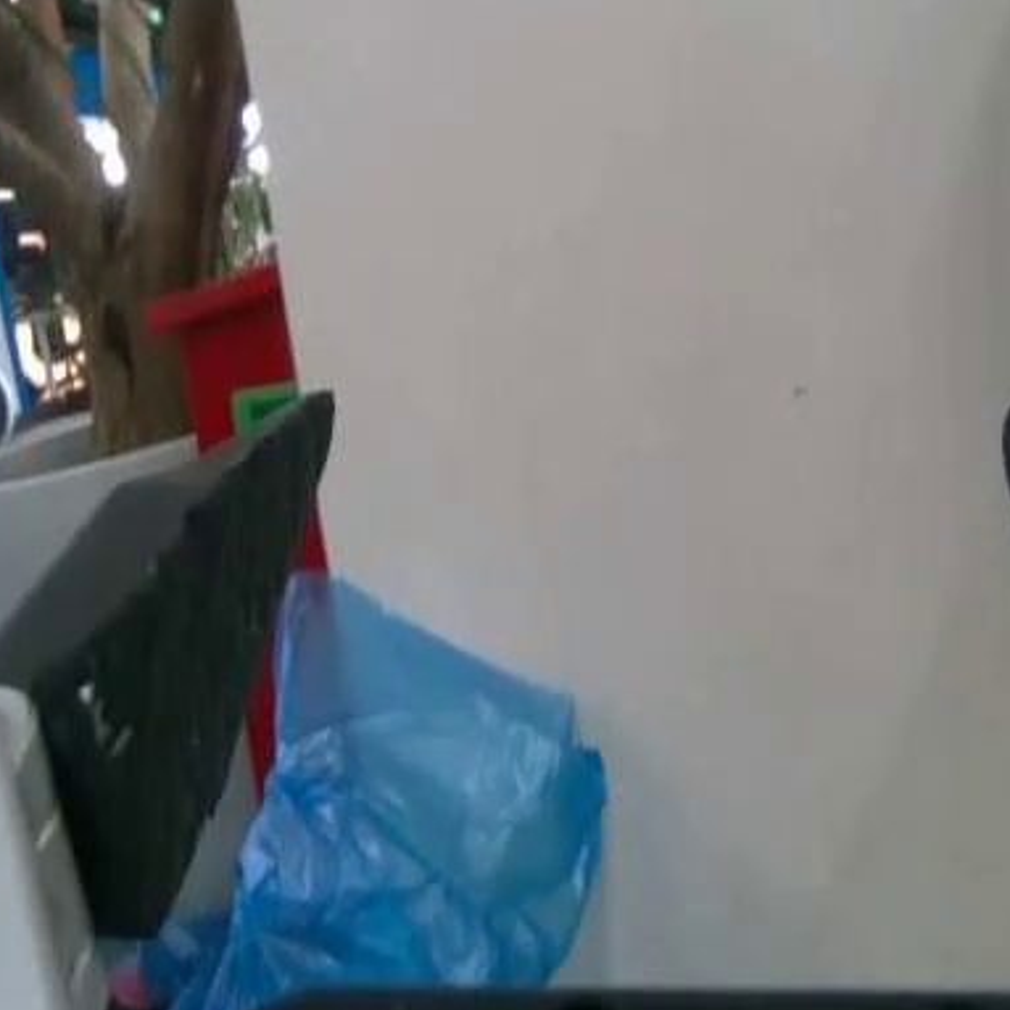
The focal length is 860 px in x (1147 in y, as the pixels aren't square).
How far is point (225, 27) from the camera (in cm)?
79.2
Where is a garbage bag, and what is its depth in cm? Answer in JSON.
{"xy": [423, 847], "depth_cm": 41.2}
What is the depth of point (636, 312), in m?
0.440
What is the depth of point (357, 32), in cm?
43.6
